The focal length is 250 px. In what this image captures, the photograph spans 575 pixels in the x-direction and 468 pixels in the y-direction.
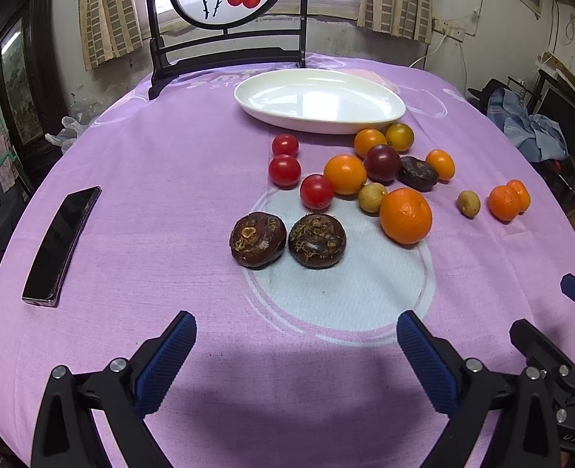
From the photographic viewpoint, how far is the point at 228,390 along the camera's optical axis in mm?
124

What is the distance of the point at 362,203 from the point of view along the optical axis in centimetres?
20.4

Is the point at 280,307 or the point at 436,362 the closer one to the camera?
the point at 436,362

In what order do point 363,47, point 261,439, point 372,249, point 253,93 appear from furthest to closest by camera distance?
point 363,47 → point 253,93 → point 372,249 → point 261,439

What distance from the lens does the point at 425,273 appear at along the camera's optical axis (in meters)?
0.17

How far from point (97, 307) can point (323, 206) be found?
213mm

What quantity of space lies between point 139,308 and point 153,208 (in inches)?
4.06

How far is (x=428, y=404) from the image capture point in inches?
4.33

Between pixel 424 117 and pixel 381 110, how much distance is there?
8.4 centimetres

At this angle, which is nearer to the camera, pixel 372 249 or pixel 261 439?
pixel 261 439

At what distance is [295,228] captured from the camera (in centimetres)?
17.8

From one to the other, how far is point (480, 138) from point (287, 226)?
1.330 ft

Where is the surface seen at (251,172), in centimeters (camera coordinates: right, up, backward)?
(-3.7, 6.3, -24.3)

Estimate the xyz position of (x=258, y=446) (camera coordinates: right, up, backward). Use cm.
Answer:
(-1.8, -12.3, -10.2)

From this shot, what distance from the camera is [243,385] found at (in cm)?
12.6

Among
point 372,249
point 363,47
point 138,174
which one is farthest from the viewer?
point 363,47

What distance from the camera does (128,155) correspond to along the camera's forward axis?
0.914ft

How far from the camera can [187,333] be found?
3.82 inches

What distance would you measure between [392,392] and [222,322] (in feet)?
0.39

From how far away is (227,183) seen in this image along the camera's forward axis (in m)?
0.23

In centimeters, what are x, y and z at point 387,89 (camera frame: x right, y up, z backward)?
(16.8, 25.0, -34.3)

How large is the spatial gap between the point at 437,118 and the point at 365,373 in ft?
1.39

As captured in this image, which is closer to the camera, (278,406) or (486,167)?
(278,406)
